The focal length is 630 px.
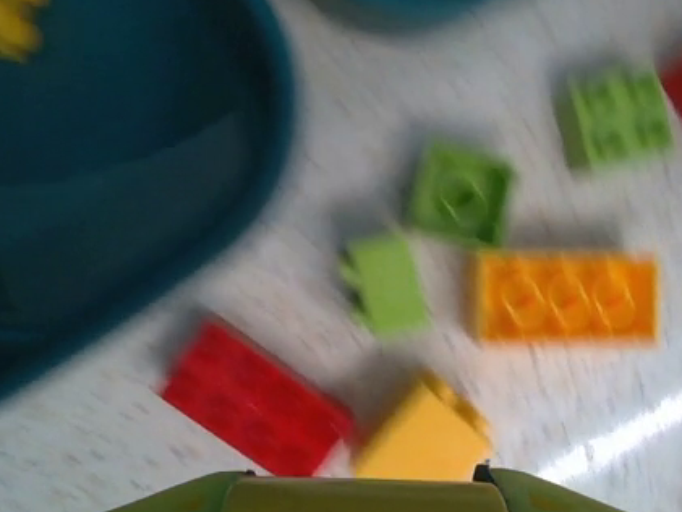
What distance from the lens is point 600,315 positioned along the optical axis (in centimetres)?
21.7

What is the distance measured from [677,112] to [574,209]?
0.054 m

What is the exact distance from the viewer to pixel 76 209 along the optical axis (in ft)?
0.753

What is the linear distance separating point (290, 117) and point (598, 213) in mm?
132

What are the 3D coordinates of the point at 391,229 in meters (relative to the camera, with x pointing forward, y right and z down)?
(0.236, 0.019, -0.010)

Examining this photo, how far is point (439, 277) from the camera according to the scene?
9.30 inches

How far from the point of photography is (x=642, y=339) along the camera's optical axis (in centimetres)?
21.6

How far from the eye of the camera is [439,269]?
23.6 cm

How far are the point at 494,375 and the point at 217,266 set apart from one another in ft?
0.367

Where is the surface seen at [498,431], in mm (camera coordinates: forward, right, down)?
(238, 60, 67)

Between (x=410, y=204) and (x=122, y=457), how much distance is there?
5.62 inches

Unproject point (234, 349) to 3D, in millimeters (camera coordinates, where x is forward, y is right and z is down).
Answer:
(216, -36, 32)

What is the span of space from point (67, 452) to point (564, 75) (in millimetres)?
233

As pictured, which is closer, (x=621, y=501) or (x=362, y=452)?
(x=362, y=452)

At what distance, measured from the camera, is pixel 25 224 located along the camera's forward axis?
0.229 meters

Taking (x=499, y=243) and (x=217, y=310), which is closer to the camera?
(x=499, y=243)

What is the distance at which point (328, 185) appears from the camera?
0.770 feet

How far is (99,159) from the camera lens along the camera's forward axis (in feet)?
0.753

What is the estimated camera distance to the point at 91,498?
234 millimetres

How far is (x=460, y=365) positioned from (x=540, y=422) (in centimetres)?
3.8
